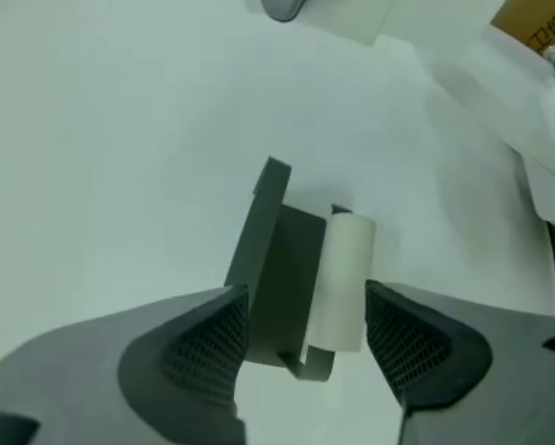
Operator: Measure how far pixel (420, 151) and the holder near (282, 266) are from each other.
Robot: Estimated: 28.9 cm.
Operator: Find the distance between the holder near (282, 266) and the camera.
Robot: Estimated at 21.8 cm.
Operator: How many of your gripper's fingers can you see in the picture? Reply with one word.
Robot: Two
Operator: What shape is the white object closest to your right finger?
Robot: It is shaped like a cylinder.
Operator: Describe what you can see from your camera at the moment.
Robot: I'm looking down at a pale, smooth surface, with my gripper fingers reaching in from the lower left and right. Between them is a dark grey, angled piece with a white roll beside it. Along the top and right edges there are some partly visible pale items, a dark rounded object and a corner of something brown with dark printed characters.
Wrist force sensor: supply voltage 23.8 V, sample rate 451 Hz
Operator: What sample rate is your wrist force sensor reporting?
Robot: It's reporting 451 Hz.
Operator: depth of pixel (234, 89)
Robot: Estimated at 26.5 cm.
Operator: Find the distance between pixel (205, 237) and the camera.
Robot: Close to 21.9 cm.
